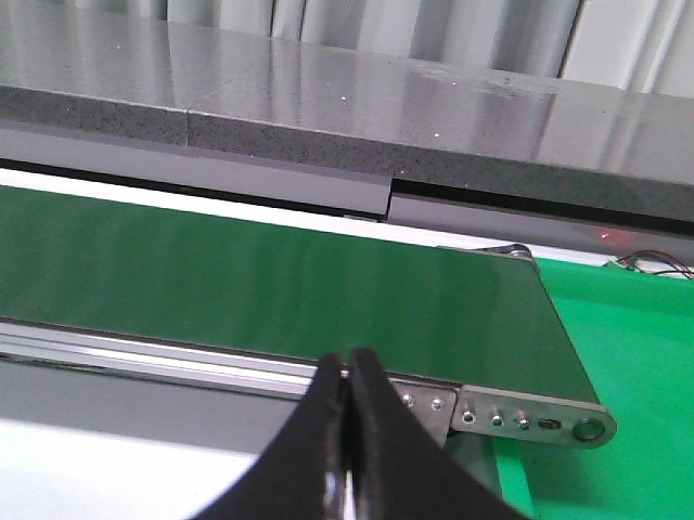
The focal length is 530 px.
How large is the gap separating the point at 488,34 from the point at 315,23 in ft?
1.135

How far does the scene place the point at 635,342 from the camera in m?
0.453

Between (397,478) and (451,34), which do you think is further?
(451,34)

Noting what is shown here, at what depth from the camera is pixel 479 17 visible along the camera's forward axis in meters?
1.056

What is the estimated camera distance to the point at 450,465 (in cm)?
7.2

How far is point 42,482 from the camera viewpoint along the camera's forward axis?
10.91 inches

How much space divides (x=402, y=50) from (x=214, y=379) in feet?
3.125

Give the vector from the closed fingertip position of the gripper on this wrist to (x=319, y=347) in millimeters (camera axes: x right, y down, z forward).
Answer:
(-16, 22, 173)

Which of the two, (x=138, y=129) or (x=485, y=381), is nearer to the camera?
(x=485, y=381)

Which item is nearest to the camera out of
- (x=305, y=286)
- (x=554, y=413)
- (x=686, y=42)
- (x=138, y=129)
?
(x=554, y=413)

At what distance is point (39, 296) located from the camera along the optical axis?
0.297 m

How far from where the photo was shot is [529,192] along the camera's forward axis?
56.5 centimetres

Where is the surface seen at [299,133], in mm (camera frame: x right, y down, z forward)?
(-45, -118, 555)

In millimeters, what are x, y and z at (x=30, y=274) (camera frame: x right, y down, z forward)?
(-183, 16, 315)

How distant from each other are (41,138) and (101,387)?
14.84 inches

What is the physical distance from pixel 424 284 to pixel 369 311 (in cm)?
5.5

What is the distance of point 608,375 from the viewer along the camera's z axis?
1.347 ft

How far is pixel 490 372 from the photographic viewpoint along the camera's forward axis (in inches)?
11.32

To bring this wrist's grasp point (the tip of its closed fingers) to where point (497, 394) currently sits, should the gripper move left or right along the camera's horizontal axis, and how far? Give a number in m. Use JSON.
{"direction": "right", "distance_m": 0.075}

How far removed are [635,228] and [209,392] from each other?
0.496 meters

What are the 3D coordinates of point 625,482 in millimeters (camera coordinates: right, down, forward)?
(168, 140, 321)

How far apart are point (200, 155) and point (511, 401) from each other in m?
0.443

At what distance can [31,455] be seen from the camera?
11.43 inches

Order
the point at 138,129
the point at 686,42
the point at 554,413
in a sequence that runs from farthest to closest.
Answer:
1. the point at 686,42
2. the point at 138,129
3. the point at 554,413

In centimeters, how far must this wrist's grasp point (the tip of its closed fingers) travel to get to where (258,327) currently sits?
18.8

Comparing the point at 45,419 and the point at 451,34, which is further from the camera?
the point at 451,34

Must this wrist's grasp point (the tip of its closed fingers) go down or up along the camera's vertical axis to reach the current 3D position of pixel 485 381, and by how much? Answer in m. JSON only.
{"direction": "down", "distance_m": 0.038}
